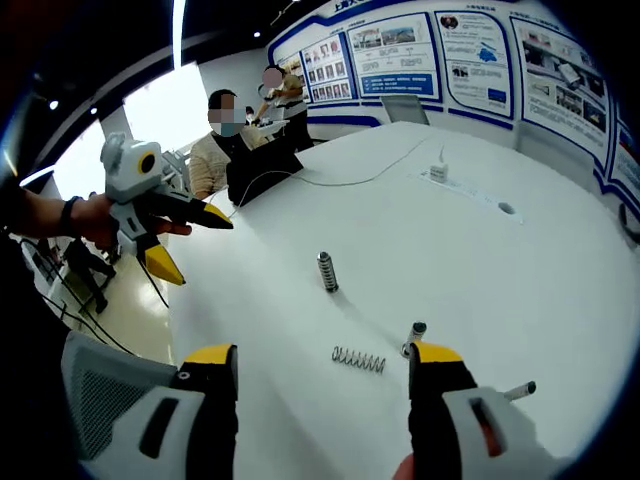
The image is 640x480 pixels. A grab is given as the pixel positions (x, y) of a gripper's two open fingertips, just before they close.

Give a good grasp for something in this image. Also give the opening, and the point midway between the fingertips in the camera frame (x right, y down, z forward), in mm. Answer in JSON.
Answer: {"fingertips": [[322, 290], [334, 259]], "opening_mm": 47, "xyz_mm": [5, 30, 239]}

